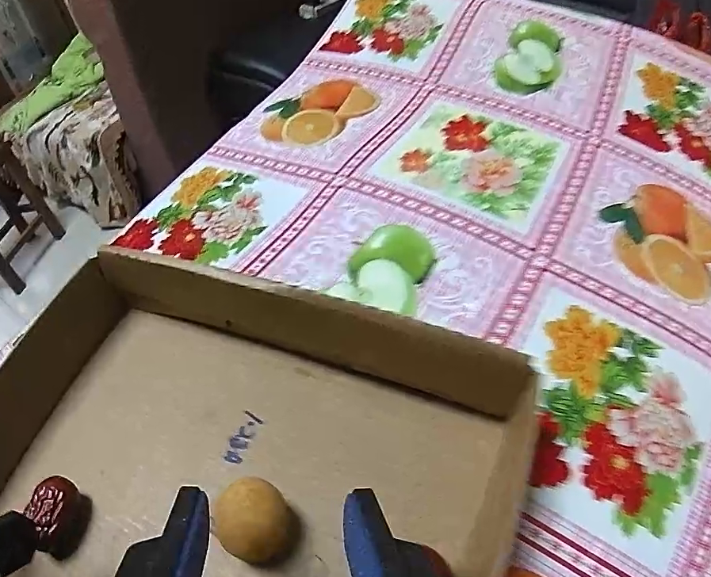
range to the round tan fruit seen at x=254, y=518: 5.4 inches
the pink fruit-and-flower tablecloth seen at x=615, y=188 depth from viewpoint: 10.3 inches
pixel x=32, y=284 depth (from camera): 59.6 inches
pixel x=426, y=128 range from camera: 12.2 inches
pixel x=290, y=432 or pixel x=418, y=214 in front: pixel x=290, y=432
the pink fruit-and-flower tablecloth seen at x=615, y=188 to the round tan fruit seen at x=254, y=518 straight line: 10.4 inches
